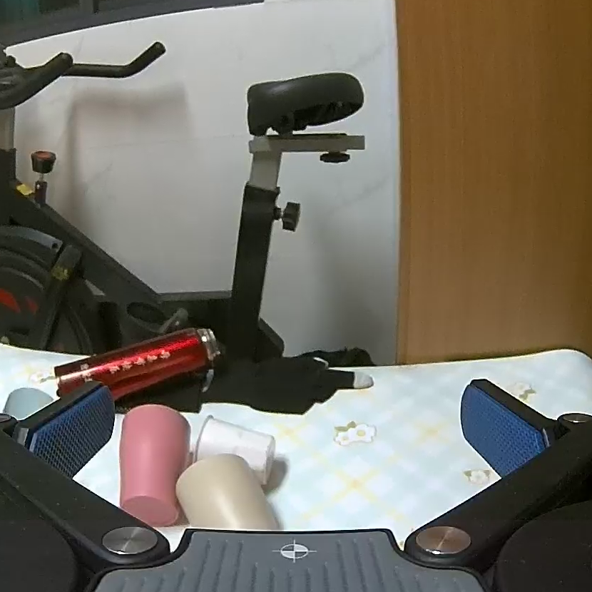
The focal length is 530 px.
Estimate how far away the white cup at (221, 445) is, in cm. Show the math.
Physical span ≈ 7.6 cm
Edges: (193, 436), (272, 463)
Span in pixels = √((272 − 193)² + (463 − 436)²) = 83 px
Distance = focal length × physical span / span in pixels = 530 × 7.6 / 83 = 48.5 cm
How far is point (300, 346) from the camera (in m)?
1.392
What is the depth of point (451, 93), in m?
0.539
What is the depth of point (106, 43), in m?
1.157
